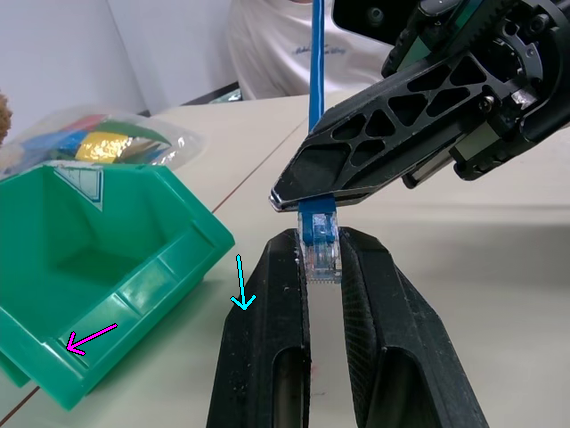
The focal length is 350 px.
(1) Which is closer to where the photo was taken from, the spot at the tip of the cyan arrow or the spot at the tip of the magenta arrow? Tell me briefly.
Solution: I'd say the spot at the tip of the cyan arrow.
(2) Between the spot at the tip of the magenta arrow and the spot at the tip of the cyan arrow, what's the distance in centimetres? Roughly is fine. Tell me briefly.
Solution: It comes to 13 cm.
